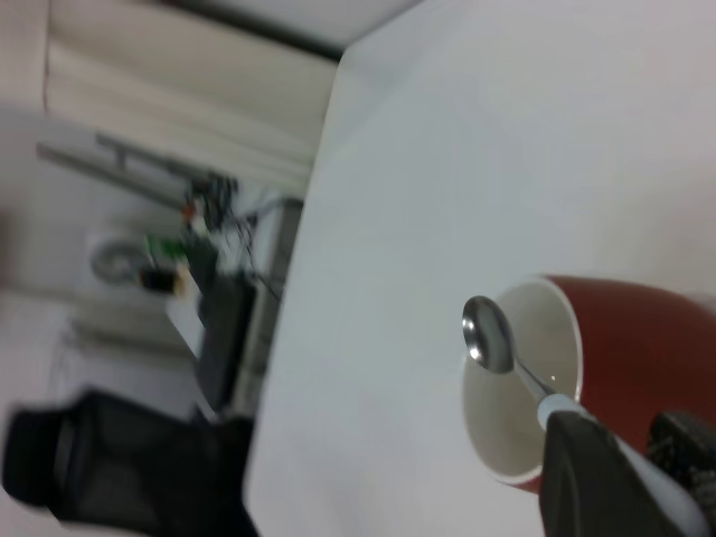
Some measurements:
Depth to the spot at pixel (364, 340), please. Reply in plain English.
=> From the lens, the spot at pixel (364, 340) is about 0.618 meters away.
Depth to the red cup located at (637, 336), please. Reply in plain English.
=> From the lens, the red cup located at (637, 336) is about 0.235 meters away.
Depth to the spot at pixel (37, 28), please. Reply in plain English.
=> From the lens, the spot at pixel (37, 28) is about 0.727 meters away.
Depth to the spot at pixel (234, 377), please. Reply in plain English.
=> From the lens, the spot at pixel (234, 377) is about 1.361 meters away.
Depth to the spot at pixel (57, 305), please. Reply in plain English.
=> From the lens, the spot at pixel (57, 305) is about 2.807 meters away.
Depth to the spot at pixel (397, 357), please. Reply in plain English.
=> From the lens, the spot at pixel (397, 357) is about 0.549 meters away.
